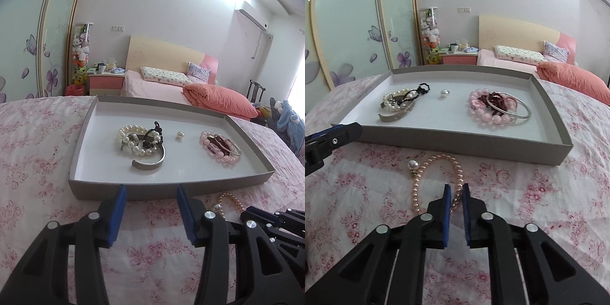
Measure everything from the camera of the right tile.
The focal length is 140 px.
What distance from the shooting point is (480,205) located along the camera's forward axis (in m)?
0.091

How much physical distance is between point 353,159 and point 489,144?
17.2 cm

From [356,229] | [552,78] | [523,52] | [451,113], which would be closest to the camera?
[356,229]

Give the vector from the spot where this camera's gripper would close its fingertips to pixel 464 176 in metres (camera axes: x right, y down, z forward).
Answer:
(0.006, -0.013, 0.010)

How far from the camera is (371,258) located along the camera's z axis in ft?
0.140

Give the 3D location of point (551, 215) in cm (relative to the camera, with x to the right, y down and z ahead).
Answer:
(8.9, 5.9, 10.6)

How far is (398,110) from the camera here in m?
0.212

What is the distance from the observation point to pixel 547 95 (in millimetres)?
179

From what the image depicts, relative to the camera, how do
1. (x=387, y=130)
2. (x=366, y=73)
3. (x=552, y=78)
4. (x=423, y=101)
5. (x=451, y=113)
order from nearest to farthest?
(x=387, y=130), (x=451, y=113), (x=423, y=101), (x=552, y=78), (x=366, y=73)

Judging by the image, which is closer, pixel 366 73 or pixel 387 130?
pixel 387 130

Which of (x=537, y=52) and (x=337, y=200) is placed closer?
(x=337, y=200)

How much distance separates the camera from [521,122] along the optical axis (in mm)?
186

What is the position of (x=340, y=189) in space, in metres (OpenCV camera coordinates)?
(-0.141, 0.045, 0.129)

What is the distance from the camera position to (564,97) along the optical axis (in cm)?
25.3

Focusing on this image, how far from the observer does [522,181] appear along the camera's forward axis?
13.2 centimetres

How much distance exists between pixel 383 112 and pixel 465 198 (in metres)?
0.202

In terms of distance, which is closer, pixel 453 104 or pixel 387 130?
pixel 387 130

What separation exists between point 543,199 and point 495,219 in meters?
0.077

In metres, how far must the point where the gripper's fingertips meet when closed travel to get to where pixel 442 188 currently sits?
0.015

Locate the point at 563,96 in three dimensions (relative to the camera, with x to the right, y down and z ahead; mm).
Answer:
(249, -131, 253)

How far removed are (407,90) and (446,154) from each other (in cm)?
17.4

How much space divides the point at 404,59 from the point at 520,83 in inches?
69.33

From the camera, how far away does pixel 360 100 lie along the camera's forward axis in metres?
0.219

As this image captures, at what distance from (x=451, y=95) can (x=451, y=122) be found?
77 millimetres

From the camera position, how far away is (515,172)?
139 mm

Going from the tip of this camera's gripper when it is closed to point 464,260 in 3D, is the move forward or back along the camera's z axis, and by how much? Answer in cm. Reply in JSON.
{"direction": "back", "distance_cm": 3.9}

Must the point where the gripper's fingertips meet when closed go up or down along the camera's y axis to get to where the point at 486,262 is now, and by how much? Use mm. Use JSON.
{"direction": "down", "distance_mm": 50}
